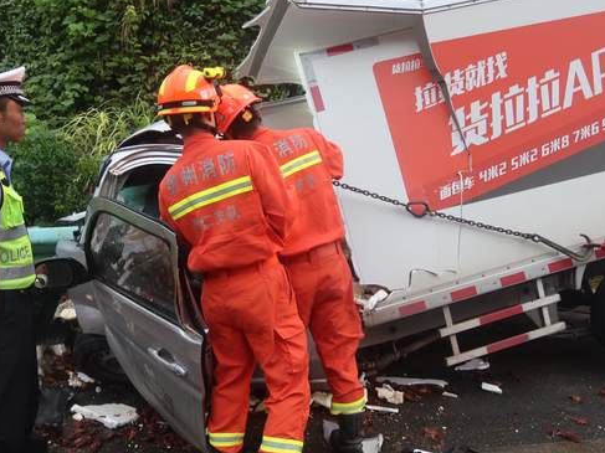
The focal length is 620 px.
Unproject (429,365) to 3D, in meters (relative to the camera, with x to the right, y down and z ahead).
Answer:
(0.88, 0.97, 4.35)

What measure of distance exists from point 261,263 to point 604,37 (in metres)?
2.45

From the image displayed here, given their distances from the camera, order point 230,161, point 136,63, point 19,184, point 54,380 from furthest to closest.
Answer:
point 136,63
point 19,184
point 54,380
point 230,161

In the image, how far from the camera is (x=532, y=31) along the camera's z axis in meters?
3.61

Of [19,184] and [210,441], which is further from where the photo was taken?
[19,184]

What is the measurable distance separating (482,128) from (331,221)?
3.61 feet

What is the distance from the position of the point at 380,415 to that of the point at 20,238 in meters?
2.28

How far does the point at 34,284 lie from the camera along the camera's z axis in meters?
2.98

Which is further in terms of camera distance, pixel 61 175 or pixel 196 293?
pixel 61 175

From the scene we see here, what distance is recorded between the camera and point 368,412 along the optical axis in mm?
3784

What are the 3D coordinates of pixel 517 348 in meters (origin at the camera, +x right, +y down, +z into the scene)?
(1.56, 0.89, 4.60)

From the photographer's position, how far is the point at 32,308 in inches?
116

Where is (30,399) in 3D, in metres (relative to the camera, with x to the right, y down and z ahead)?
(-1.33, 0.85, 2.98)

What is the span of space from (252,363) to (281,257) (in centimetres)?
55

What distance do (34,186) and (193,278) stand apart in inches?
125

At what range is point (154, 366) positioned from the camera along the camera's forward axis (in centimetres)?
316

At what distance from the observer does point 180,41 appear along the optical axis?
25.5 feet

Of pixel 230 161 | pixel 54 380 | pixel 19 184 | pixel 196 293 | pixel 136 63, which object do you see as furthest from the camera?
pixel 136 63

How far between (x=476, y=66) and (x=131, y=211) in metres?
2.07

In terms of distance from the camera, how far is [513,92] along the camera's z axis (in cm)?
363

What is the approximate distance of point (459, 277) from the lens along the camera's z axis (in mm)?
3723

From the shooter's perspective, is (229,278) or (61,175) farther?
(61,175)

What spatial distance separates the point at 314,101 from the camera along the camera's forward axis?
11.6 feet
